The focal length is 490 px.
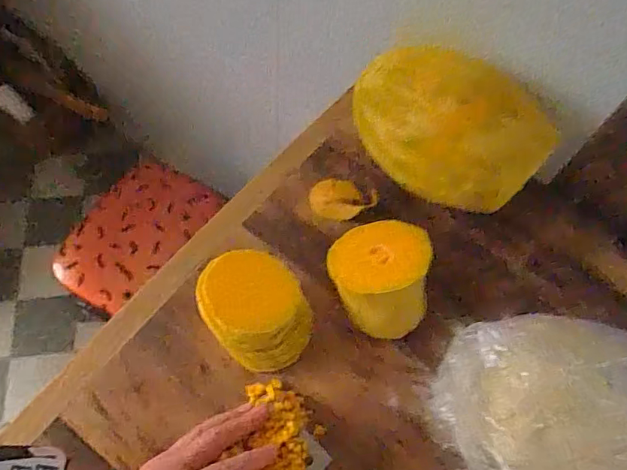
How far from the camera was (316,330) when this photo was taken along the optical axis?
1.567ft

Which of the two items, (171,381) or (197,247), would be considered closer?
(171,381)

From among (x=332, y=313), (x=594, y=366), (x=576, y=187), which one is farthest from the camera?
(x=576, y=187)

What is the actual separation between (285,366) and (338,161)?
0.236 meters

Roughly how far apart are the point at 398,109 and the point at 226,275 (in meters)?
0.224

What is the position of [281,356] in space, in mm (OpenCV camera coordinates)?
(-29, 110, 449)

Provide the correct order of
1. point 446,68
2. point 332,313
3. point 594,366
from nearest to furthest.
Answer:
point 594,366, point 446,68, point 332,313

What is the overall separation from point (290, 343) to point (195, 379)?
0.311 ft

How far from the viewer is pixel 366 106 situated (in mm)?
493

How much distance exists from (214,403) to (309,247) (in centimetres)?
17.8

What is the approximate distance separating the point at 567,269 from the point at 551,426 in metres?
0.211

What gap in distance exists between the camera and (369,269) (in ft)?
1.512

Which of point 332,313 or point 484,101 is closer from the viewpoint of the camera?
point 484,101

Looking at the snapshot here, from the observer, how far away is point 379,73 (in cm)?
48.7

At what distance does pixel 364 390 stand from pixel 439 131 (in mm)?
250

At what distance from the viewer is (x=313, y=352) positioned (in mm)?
472

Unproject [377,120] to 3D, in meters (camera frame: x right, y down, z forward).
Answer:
(0.063, -0.113, 0.484)

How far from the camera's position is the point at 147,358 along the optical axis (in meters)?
0.460

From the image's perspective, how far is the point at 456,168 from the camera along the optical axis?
0.456m

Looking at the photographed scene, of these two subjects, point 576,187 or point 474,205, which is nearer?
point 474,205

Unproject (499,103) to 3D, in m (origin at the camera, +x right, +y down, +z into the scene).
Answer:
(0.164, -0.115, 0.434)

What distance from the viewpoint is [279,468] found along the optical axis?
384 mm

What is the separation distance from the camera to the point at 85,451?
421mm
